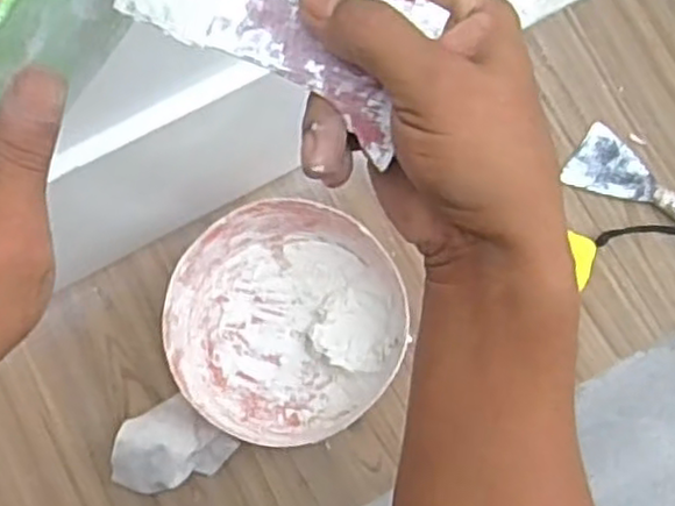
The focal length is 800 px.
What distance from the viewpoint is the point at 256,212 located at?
0.72m

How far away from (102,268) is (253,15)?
499mm

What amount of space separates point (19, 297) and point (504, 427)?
0.621ft

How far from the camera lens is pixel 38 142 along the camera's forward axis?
29.5cm

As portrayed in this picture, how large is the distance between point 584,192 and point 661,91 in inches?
5.04

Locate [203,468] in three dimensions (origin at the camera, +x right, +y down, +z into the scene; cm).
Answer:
(-11.8, 19.0, 70.3)

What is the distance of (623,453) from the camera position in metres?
0.67

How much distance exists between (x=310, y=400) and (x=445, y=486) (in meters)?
0.39

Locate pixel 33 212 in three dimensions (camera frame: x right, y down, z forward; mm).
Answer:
(-107, -13, 297)

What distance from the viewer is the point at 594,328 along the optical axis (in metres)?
0.70

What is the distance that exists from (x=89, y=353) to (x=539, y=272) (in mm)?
551

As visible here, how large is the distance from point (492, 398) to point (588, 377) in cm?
41.1

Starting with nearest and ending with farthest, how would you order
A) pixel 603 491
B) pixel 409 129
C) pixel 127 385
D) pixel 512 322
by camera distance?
pixel 409 129 < pixel 512 322 < pixel 603 491 < pixel 127 385

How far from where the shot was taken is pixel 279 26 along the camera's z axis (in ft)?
1.00

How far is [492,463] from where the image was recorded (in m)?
0.32

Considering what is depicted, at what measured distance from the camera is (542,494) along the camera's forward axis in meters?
0.32

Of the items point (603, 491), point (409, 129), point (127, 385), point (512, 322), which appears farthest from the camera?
point (127, 385)

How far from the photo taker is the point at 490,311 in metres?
0.30

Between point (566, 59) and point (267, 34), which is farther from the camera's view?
point (566, 59)

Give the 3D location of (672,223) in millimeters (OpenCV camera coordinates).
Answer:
(305, -27, 704)

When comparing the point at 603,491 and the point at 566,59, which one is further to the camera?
the point at 566,59

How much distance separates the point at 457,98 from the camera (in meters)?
0.27

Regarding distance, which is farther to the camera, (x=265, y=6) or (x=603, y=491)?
(x=603, y=491)
